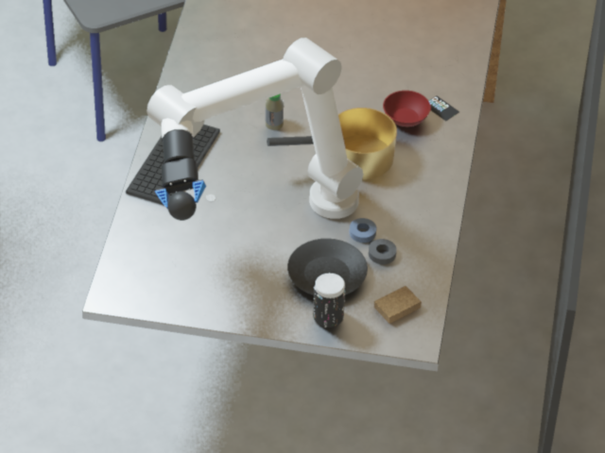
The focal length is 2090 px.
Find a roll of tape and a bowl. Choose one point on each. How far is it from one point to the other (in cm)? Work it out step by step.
Roll of tape: pixel (362, 235), depth ~ 513.0 cm
Bowl: pixel (406, 108), depth ~ 547.5 cm
Gap across the image ~ 35.7 cm
Depth gap = 547.5 - 513.0 = 34.5 cm
Total distance = sqrt(gap across the image**2 + depth gap**2) = sqrt(35.7**2 + 34.5**2) = 49.6 cm
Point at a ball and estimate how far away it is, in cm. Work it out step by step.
Position in the image: (181, 206)
Edge pixels: (167, 206), (196, 206)
Span in the image = 196 - 167 = 29 px
Real span ~ 6.4 cm
Depth = focal length * real span / span in the image = 2090 * 6.4 / 29 = 461.2 cm
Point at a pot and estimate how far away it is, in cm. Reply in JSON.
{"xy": [360, 140], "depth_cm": 538.7}
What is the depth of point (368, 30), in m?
5.69
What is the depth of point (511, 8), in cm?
678.2
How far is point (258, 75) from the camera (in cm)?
480.8
